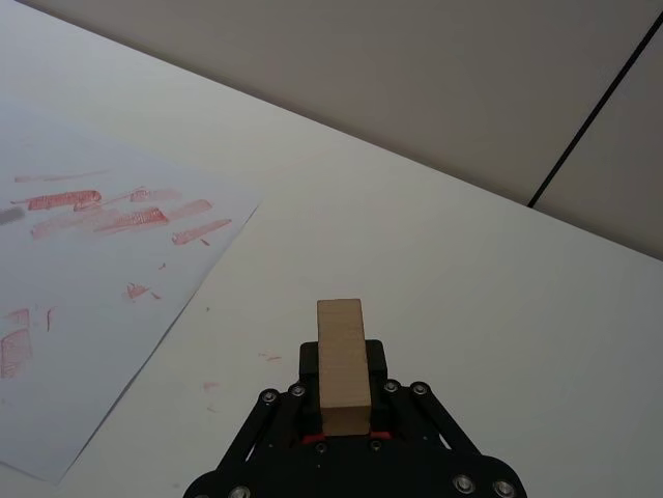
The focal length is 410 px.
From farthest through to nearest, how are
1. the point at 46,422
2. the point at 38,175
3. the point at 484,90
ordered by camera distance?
the point at 484,90 → the point at 38,175 → the point at 46,422

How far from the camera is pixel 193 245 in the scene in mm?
266

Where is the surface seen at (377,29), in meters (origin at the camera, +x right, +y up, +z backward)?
(0.037, 0.188, -0.346)

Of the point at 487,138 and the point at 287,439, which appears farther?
the point at 487,138

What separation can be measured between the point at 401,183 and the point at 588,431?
21.6 cm

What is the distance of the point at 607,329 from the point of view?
0.29 meters

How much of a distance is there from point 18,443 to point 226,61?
36.1cm

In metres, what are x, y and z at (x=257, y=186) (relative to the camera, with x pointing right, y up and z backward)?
(-0.058, 0.048, -0.309)

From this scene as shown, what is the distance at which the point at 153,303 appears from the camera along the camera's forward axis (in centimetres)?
23.8

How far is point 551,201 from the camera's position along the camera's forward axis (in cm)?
38.6

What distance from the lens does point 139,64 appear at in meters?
0.38

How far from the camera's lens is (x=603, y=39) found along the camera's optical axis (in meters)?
0.30

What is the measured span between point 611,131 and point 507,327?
0.20m

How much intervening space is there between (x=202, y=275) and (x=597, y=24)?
0.33 metres

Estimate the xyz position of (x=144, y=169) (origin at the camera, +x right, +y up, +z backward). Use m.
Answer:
(-0.139, 0.058, -0.297)

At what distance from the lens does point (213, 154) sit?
1.055 ft

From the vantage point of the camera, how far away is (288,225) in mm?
291

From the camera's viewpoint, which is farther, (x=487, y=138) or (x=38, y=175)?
(x=487, y=138)

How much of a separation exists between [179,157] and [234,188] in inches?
2.05

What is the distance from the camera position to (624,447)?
0.787ft

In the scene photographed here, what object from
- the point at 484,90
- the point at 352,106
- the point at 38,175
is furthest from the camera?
the point at 352,106

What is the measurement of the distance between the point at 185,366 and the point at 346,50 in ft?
0.97
